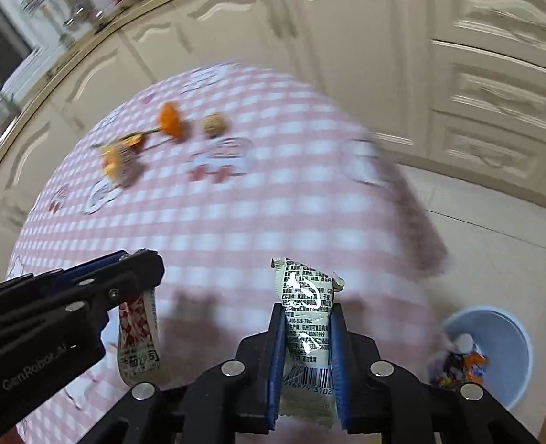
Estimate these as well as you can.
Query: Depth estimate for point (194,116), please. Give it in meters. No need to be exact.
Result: 0.29 m
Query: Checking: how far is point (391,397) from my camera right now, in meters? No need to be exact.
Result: 0.06 m
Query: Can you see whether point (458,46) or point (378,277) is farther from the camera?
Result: Point (458,46)
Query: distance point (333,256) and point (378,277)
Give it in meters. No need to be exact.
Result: 0.03 m
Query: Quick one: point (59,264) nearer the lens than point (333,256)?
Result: No
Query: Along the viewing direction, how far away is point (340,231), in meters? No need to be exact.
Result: 0.16 m
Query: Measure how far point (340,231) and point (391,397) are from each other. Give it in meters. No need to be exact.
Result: 0.11 m
